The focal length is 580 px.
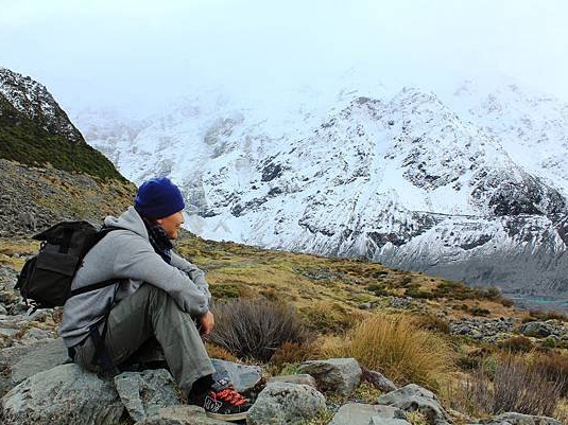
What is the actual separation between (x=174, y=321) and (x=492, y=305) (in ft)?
89.8

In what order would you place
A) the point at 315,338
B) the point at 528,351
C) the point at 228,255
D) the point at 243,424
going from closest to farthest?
the point at 243,424, the point at 315,338, the point at 528,351, the point at 228,255

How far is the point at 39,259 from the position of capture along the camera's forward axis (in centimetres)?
394

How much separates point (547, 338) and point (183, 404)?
54.9ft

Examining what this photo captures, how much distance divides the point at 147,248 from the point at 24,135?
43.8 metres

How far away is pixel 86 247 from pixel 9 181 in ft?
96.4

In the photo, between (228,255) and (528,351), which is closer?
(528,351)

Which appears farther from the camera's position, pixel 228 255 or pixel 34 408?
pixel 228 255

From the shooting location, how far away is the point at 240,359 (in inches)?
273

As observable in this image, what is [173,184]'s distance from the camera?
14.6 feet

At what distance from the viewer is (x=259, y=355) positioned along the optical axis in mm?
7216

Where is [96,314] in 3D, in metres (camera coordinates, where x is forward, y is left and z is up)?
(3.95, 1.28, -0.69)

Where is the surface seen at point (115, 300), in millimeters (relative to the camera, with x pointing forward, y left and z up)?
(3971, 1156, -604)

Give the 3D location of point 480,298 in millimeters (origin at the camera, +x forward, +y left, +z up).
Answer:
(31542, -10626, -4655)

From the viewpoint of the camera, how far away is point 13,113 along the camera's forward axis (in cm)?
4701

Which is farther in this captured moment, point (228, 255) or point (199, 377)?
point (228, 255)

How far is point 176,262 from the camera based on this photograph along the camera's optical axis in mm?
4727

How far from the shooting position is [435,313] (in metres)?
23.3

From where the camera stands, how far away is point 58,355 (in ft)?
16.1

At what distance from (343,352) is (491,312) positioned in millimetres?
20708

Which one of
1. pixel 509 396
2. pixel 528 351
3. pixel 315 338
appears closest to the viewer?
pixel 509 396

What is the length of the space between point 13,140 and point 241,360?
38.2 metres

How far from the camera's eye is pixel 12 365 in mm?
4895
